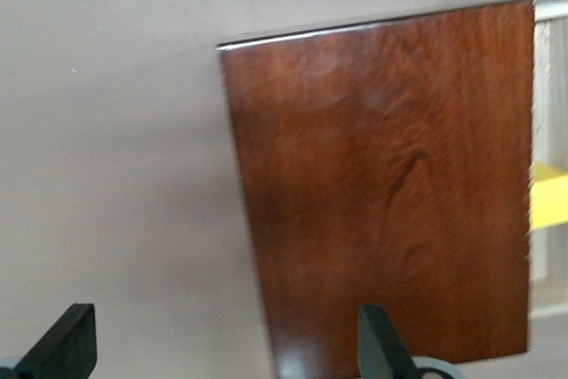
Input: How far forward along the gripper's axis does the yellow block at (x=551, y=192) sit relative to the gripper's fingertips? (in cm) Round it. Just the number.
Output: 27
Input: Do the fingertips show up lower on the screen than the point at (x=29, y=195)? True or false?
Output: True.
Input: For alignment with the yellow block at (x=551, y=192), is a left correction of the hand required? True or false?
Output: False.
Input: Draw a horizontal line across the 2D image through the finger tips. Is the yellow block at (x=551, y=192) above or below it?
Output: Above.
